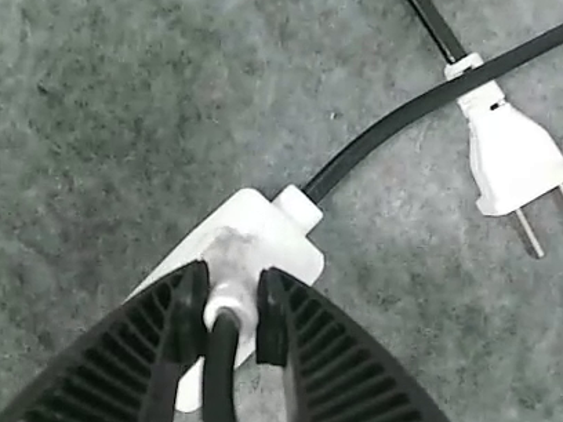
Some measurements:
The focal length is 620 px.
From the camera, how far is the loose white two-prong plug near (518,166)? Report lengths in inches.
The depth is 5.9 inches.
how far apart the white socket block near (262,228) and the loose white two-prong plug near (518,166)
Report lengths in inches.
Close to 2.5 inches.
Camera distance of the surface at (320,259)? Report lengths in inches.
Approximately 5.9 inches.
